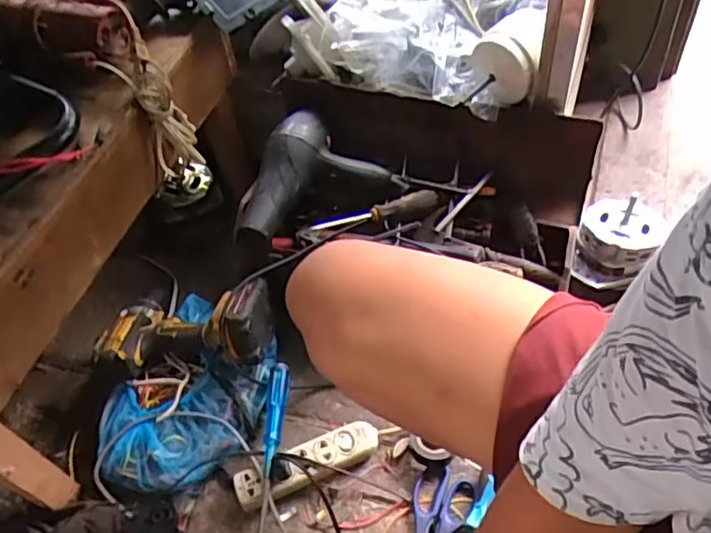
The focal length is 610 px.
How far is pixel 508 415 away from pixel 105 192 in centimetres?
50.6

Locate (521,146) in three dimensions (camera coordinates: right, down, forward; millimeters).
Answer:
(227, -163, 832)

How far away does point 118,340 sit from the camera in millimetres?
808

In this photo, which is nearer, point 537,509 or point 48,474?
point 537,509

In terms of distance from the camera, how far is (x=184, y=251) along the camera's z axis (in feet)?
3.341

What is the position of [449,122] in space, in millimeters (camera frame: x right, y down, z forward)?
(128, -195, 832)

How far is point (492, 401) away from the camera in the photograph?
0.472m

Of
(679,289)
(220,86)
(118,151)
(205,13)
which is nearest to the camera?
(679,289)

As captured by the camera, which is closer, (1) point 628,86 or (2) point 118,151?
(2) point 118,151

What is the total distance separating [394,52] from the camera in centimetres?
84.3

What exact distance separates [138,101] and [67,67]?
9.9 centimetres

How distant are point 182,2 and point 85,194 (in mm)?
336

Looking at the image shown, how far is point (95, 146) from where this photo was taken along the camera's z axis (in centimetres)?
66.5

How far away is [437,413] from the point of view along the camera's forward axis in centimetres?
49.3

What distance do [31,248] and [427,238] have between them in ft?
1.472

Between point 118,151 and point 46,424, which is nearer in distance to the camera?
point 118,151

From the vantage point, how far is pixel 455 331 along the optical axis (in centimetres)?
49.3

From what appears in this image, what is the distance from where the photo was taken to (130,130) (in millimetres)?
725

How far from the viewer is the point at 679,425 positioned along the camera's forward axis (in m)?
0.258

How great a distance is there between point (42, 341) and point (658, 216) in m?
0.924

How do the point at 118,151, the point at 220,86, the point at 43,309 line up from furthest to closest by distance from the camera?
the point at 220,86, the point at 118,151, the point at 43,309

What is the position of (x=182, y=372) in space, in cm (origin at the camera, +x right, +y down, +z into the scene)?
(-22.8, 14.0, 81.2)

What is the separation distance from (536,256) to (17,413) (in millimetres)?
749
